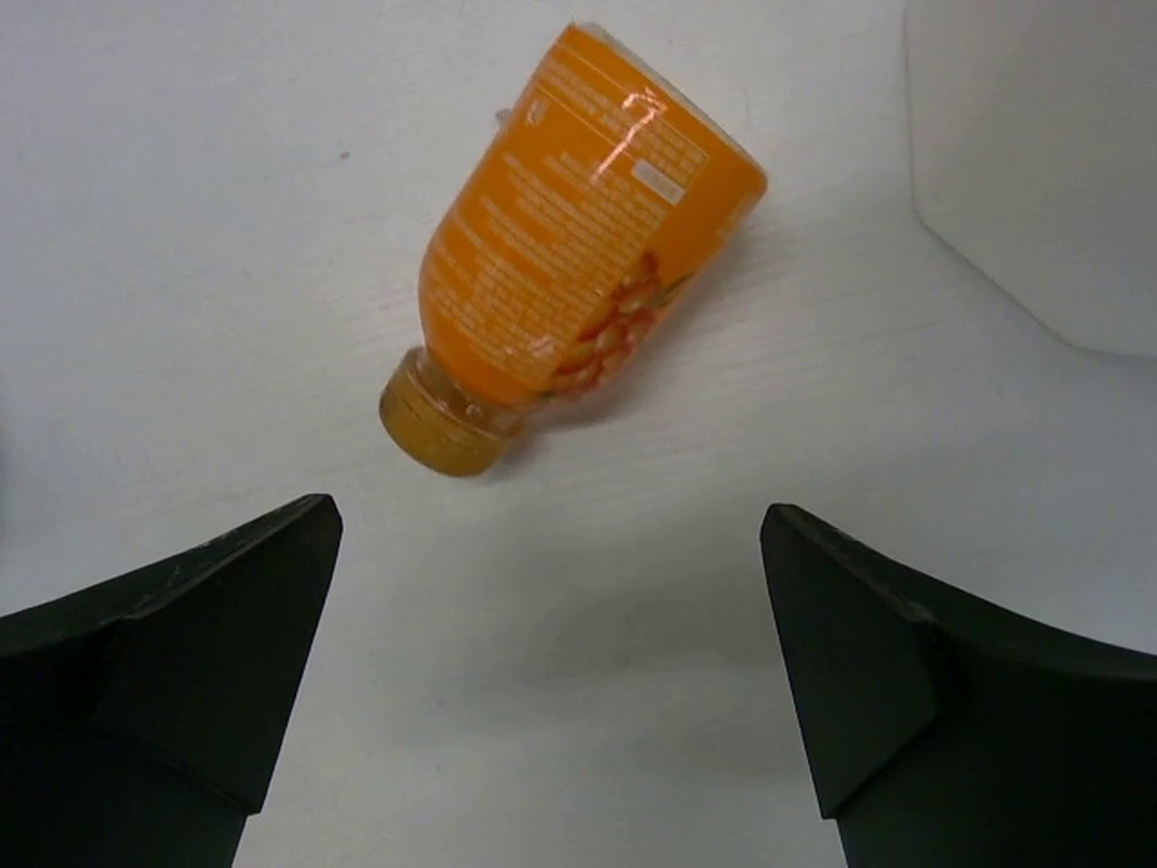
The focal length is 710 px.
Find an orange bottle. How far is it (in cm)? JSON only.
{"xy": [604, 194], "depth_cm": 15.5}
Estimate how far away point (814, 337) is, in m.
0.22
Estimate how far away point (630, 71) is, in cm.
14.9
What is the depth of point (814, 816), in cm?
23.0
